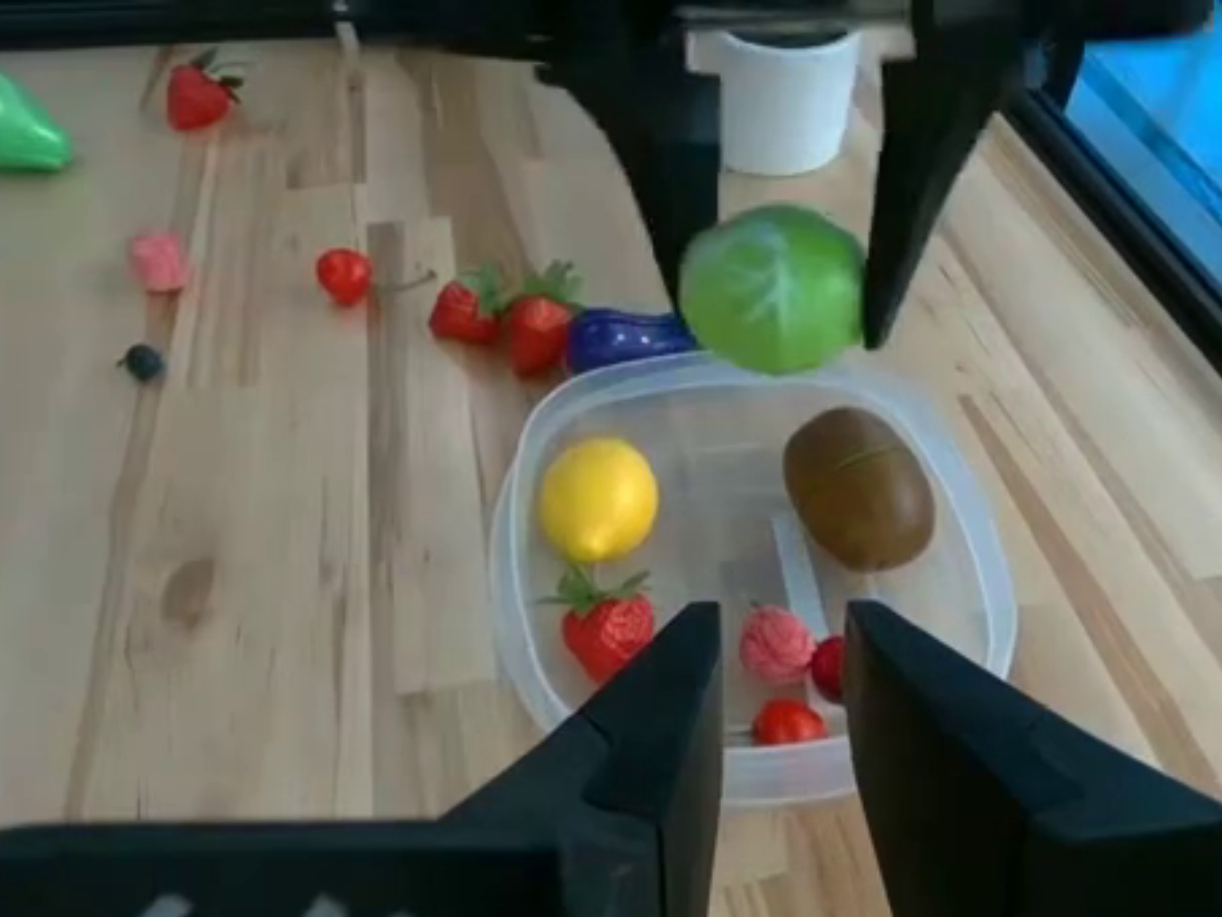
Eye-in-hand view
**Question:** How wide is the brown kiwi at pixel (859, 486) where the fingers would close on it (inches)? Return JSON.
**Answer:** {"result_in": 1.9}

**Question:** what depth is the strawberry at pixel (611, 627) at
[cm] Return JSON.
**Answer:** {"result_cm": 31.0}

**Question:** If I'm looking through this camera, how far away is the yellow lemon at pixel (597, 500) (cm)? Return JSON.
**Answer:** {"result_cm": 32.3}

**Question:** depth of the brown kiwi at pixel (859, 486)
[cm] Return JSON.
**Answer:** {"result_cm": 32.2}

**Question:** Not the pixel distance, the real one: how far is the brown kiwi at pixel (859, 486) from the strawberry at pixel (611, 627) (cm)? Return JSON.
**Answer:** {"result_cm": 10.3}

